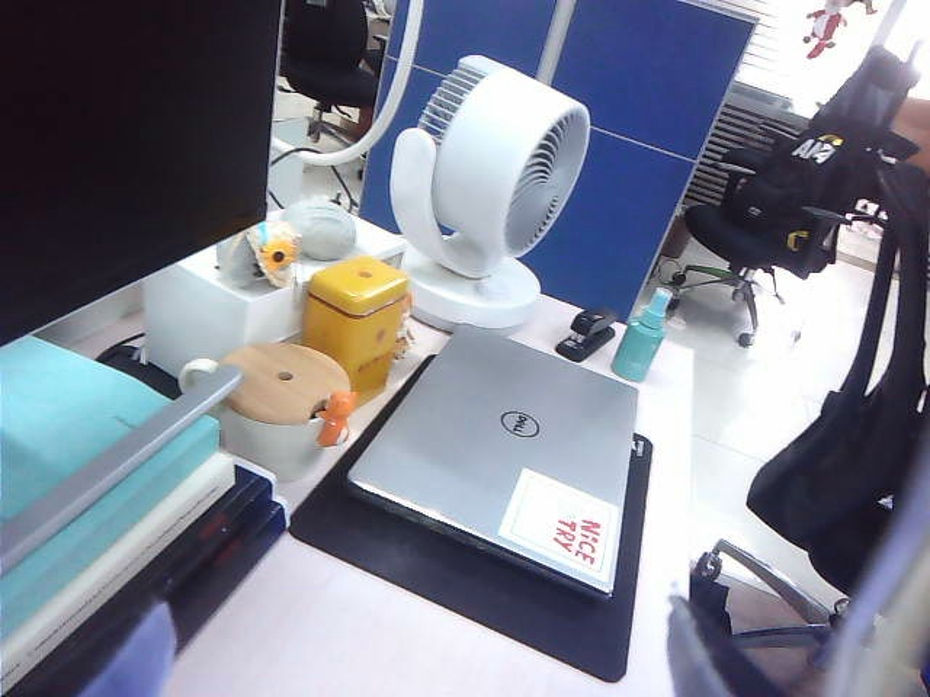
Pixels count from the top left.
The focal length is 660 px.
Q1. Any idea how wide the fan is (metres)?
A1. 0.215 m.

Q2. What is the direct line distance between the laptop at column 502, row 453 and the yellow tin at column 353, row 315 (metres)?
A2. 0.183 m.

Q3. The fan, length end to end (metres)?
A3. 0.307 m.

